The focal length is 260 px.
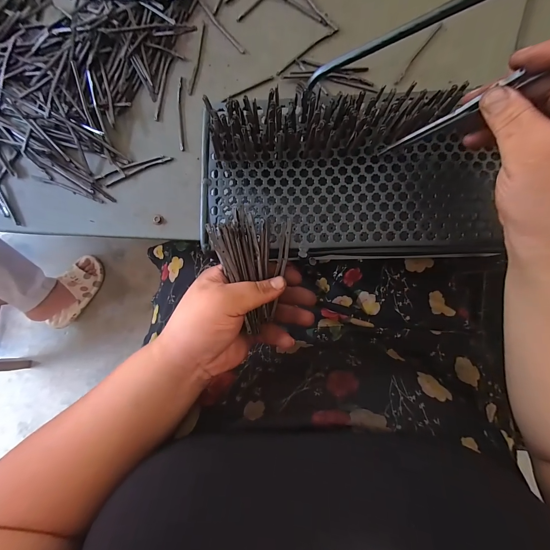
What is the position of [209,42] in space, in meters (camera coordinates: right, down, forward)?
(-0.086, -0.304, 0.342)

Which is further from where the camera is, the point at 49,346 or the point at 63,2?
the point at 49,346

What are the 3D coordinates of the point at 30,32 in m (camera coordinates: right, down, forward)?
(-0.328, -0.325, 0.353)

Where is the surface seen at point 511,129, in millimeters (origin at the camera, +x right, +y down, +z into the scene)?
(147, -90, 160)

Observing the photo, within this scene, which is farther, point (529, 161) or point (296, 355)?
point (296, 355)

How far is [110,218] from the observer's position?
0.349 meters

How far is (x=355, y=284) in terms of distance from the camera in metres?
0.380

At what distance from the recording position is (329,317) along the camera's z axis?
33.1 cm

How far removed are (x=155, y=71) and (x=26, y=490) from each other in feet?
1.502

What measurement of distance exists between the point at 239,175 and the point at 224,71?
0.653 ft

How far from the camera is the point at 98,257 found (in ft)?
2.817

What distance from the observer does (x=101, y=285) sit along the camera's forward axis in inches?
33.87

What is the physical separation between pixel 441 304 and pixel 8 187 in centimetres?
58.8

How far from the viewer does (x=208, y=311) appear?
202 millimetres

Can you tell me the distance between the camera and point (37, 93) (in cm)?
34.3

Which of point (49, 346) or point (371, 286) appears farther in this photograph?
point (49, 346)

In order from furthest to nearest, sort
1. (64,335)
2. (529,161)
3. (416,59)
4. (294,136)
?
(64,335) > (416,59) > (294,136) > (529,161)

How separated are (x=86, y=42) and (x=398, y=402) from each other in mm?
555

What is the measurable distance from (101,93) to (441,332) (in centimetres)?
52.6

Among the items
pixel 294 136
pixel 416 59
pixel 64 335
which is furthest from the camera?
pixel 64 335

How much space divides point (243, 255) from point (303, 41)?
0.303 metres

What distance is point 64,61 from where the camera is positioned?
1.087ft

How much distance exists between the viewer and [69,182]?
0.350 m
